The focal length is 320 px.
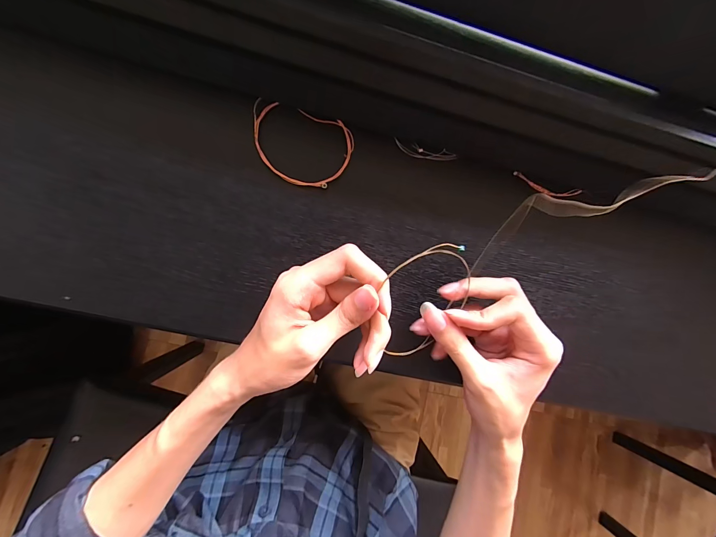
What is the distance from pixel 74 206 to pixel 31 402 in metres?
0.72

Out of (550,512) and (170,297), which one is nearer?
(170,297)

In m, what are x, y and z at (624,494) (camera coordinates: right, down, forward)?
(0.932, 0.790, 1.112)

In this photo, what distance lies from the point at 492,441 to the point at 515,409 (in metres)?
0.03

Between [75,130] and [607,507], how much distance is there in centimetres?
165.3

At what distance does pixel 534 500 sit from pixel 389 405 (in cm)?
100.7

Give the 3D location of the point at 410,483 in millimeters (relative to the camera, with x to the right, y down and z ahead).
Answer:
(72, 293, 433)

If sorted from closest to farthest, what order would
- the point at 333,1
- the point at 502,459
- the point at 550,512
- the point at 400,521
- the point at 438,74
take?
the point at 333,1 < the point at 438,74 < the point at 502,459 < the point at 400,521 < the point at 550,512

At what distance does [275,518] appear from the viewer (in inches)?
12.97

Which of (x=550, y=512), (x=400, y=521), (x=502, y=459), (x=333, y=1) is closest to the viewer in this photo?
(x=333, y=1)

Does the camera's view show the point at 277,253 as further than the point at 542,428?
No

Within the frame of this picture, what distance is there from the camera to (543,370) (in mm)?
222

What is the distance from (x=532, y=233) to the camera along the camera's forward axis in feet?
0.91

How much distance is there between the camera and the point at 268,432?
0.40m

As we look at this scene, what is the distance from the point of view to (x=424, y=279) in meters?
0.28

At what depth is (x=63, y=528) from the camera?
22.1cm

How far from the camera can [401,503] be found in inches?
16.22

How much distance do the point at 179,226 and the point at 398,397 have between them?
0.35m

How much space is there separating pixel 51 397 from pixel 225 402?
780 mm

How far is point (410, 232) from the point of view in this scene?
0.27 metres

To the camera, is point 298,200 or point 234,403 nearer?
point 234,403

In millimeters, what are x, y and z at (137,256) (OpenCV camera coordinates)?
(-172, -9, 248)

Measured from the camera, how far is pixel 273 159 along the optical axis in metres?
0.25
